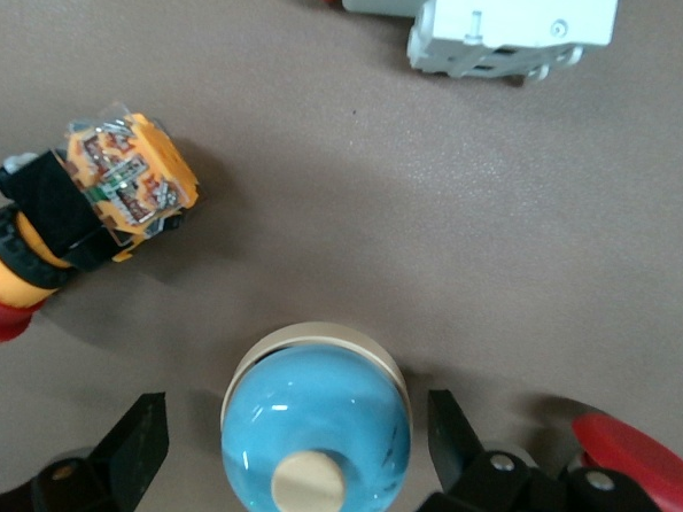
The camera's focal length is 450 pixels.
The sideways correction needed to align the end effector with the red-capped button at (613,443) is 3.8 inches to the right.
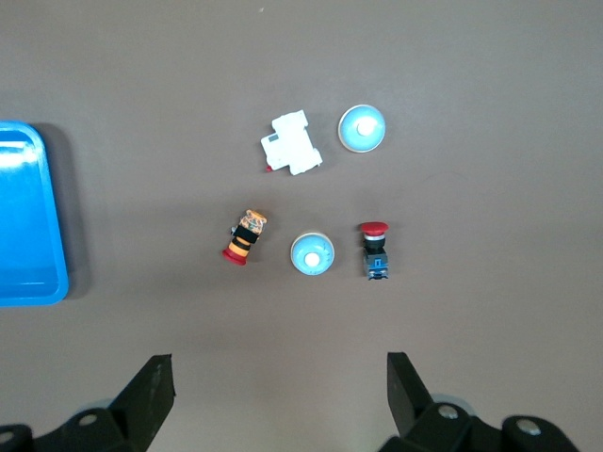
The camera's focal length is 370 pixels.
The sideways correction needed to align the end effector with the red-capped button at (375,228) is 4.5 inches to the right.
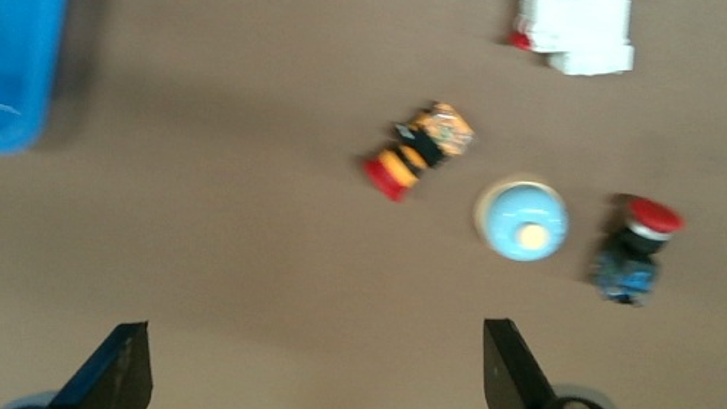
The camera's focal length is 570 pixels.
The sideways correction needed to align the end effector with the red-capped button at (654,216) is 9.2 inches to the right.
